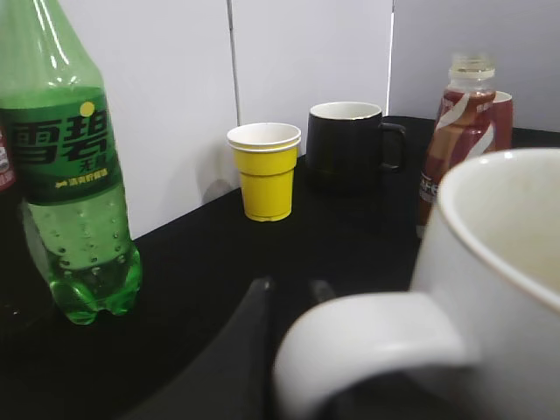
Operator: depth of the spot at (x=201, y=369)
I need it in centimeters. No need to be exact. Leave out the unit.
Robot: 7
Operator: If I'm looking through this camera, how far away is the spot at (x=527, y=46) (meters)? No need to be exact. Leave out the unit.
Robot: 0.66
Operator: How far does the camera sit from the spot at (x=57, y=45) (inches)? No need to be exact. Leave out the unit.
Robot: 9
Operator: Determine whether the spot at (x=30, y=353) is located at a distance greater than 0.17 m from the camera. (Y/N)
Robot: Y
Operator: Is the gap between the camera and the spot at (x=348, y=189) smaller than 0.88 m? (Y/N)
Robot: Y
